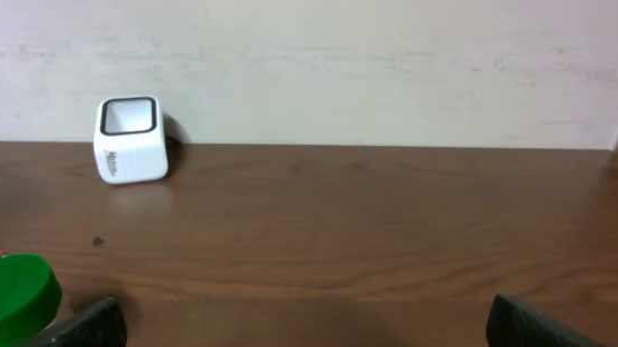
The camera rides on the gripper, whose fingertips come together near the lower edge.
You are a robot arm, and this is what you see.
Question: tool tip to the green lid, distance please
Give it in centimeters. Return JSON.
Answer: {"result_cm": 20.9}

